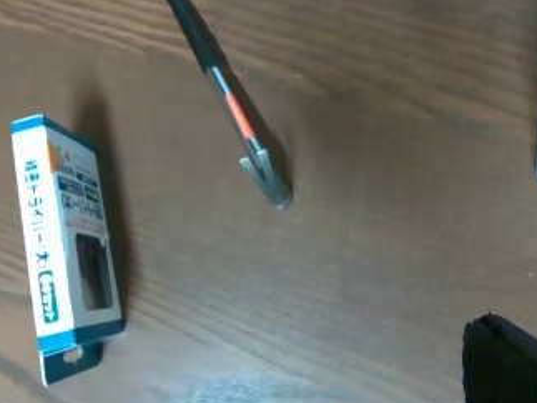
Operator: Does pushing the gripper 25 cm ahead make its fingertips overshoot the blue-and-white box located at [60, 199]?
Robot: yes
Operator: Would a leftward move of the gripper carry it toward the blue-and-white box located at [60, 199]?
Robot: yes
